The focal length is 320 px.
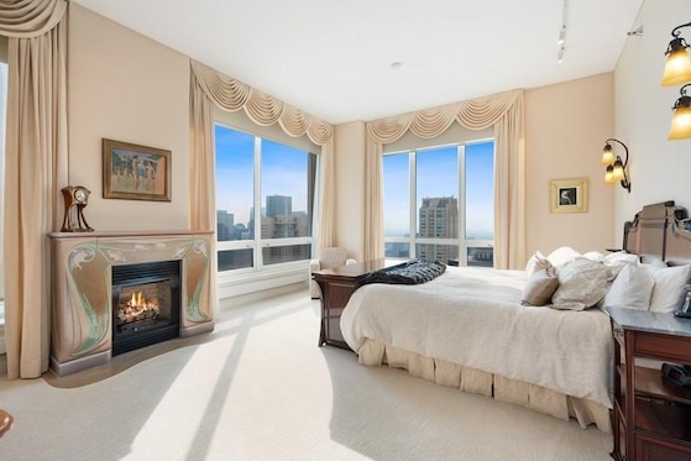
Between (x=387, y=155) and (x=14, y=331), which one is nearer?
(x=14, y=331)

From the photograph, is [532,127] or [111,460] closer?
[111,460]

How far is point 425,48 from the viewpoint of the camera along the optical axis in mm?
3556

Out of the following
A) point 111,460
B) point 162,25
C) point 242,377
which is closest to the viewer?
point 111,460

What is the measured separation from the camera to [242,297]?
4.67 m

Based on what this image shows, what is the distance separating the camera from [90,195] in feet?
9.40

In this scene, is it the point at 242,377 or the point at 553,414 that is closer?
the point at 553,414

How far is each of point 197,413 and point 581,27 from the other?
4682mm

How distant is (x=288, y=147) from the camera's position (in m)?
5.61

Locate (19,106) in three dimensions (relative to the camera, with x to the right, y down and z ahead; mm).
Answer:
(-2592, -981, 2422)

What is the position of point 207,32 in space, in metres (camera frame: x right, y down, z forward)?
(-1.41, -2.01, 3.18)

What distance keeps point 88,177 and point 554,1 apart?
4.40 meters

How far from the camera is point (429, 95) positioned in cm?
483

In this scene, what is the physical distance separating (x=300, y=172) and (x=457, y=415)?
15.4 ft

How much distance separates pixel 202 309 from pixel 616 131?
17.3 ft

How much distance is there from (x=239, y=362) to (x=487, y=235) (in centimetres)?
398

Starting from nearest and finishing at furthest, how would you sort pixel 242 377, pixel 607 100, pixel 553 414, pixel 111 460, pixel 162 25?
1. pixel 111 460
2. pixel 553 414
3. pixel 242 377
4. pixel 162 25
5. pixel 607 100

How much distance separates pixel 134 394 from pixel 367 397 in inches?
65.4

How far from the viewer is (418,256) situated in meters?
5.72

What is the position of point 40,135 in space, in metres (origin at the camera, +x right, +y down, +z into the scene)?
(-2.48, -0.77, 2.49)

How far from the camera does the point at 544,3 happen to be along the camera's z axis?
9.32 ft

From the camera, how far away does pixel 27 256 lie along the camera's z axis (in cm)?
243

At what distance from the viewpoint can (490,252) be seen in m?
5.06
